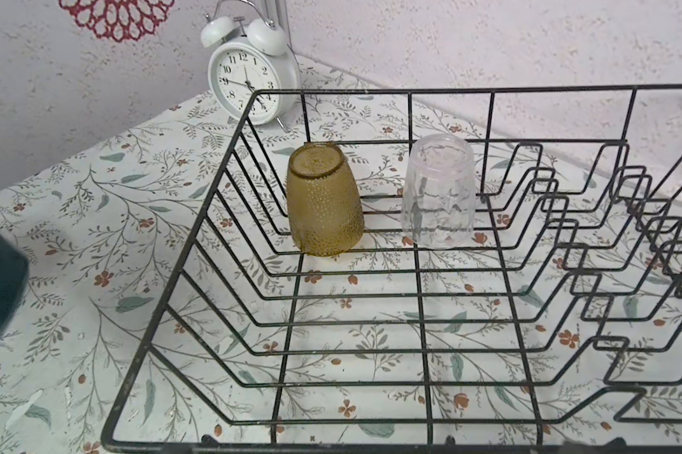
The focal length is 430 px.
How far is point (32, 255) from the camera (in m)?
0.448
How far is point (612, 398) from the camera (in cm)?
33.0
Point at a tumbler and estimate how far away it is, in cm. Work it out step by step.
Position in the image: (324, 201)
Opposite edges: (310, 143), (334, 256)
Apparent span = √((334 - 310)² + (256 - 143)²) = 116 px
Physical span ≈ 10.1 cm
Distance = focal length × physical span / apparent span = 430 × 10.1 / 116 = 37.4 cm
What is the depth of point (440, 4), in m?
0.589
